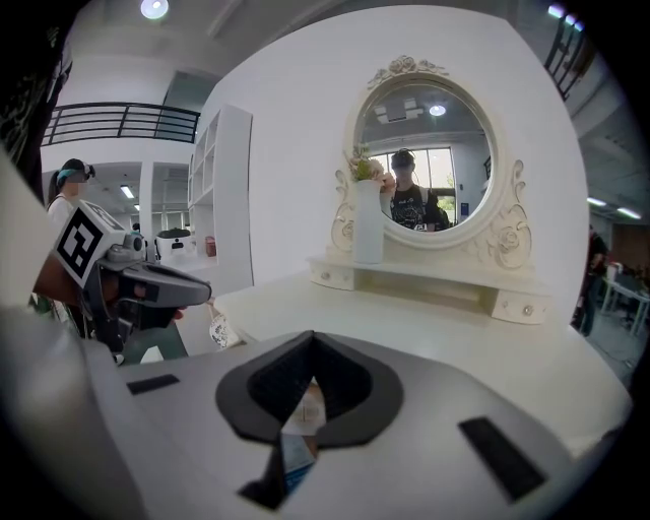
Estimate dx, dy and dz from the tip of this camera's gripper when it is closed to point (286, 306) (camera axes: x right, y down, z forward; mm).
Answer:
(-79, 69, 277)

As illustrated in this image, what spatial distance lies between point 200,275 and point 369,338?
98.4 centimetres

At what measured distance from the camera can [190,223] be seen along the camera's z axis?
1342mm

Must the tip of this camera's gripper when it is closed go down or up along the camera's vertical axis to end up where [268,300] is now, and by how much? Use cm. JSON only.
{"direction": "down", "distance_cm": 6.3}

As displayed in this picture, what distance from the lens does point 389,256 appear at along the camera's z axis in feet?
1.553

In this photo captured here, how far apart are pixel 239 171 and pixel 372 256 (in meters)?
1.048

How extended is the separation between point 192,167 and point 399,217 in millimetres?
1874

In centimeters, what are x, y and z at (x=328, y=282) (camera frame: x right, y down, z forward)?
(2.8, 7.7, 49.1)

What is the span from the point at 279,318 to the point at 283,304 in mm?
69

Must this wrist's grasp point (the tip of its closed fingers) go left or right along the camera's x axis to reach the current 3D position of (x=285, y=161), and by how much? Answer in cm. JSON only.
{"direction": "left", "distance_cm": 17.6}

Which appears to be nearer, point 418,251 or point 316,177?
point 418,251

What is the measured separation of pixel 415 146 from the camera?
0.395m

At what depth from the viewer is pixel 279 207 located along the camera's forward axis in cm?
81.1

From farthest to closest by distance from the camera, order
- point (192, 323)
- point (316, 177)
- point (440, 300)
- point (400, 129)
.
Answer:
point (192, 323), point (316, 177), point (400, 129), point (440, 300)

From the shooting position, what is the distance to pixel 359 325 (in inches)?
11.64

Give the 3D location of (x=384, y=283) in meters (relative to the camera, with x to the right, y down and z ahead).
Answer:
(0.215, 0.083, 0.486)

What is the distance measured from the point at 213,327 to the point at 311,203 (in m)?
0.859

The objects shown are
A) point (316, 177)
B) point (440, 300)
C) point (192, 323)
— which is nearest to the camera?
point (440, 300)

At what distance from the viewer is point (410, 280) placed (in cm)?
43.1

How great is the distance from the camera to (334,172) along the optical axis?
0.575 metres

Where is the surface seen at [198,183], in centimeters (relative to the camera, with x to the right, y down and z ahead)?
(-113.1, -70.8, 112.2)

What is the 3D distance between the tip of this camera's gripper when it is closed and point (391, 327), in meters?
0.245

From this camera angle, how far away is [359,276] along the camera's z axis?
1.539 ft

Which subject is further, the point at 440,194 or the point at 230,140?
the point at 230,140

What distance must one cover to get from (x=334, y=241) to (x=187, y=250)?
2267mm

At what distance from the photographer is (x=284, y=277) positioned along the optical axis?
1.996ft

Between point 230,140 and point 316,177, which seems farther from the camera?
point 230,140
